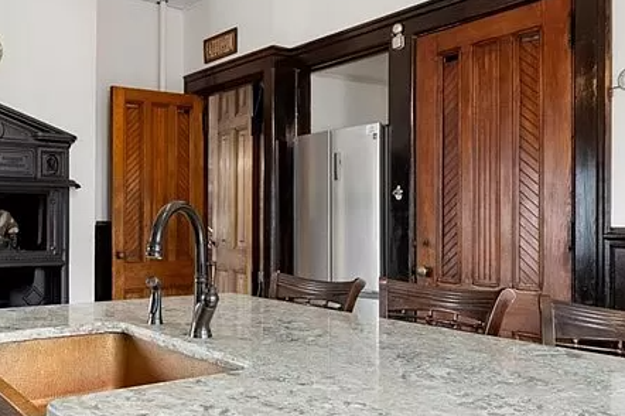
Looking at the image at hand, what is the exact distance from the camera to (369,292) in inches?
151

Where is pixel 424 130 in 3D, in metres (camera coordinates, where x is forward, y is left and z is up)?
(3.64, -0.55, 0.41)

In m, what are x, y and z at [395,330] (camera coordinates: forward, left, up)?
(1.92, -0.21, -0.35)

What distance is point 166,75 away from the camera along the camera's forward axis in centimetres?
505

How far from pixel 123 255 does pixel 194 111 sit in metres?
1.29

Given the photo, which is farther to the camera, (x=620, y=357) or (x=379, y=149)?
(x=379, y=149)

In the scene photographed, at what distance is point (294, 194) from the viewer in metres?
4.45

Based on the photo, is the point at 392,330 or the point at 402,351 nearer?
the point at 402,351

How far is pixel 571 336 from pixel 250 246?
2.75 meters

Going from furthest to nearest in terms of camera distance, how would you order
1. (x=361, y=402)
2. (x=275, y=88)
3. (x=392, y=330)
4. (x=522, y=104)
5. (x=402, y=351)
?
(x=275, y=88), (x=522, y=104), (x=392, y=330), (x=402, y=351), (x=361, y=402)

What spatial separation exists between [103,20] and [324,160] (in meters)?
2.06

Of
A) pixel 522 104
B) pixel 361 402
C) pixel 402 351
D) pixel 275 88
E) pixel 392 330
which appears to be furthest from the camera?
pixel 275 88

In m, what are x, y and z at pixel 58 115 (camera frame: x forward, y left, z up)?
(3.83, 1.63, 0.60)

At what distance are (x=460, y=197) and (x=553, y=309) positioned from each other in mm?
1549

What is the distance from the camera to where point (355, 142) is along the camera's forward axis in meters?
3.99

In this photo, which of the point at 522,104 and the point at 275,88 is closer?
the point at 522,104

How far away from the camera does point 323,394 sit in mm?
1180

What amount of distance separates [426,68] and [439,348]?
2278 millimetres

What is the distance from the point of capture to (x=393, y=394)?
1.21m

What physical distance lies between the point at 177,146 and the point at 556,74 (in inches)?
103

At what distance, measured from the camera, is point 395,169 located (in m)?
3.78

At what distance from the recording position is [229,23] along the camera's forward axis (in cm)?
478

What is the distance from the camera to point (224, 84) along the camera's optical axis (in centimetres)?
475
